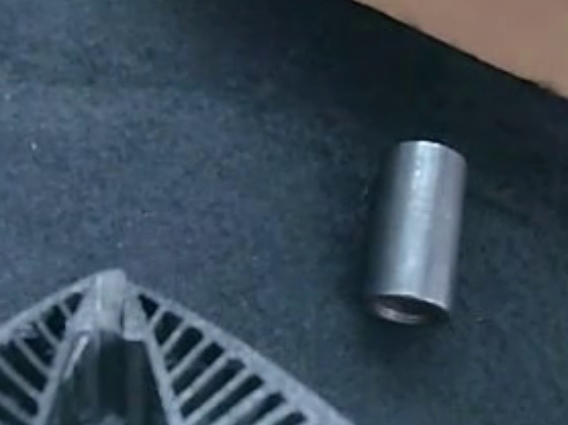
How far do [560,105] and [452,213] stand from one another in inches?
1.93

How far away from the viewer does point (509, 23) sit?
0.21 meters

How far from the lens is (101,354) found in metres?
0.12

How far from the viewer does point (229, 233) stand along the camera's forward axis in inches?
7.42

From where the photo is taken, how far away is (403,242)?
0.19 m

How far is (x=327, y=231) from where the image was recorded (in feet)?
0.64

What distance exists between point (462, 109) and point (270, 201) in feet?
0.17

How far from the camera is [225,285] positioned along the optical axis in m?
0.18

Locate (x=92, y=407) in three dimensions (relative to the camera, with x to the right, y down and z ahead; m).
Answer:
(-0.024, 0.025, 0.117)

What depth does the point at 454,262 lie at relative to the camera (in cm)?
18.7

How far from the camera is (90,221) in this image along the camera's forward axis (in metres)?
0.18

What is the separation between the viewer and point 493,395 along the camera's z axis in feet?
0.61

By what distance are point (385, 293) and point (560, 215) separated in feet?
0.16

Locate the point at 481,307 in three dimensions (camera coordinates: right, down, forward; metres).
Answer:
(0.040, 0.019, 0.194)

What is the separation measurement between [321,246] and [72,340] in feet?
0.29

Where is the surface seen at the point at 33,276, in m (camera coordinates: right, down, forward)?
(-0.048, 0.013, 0.177)

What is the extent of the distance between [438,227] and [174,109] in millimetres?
61

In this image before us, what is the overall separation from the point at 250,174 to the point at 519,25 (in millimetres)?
69
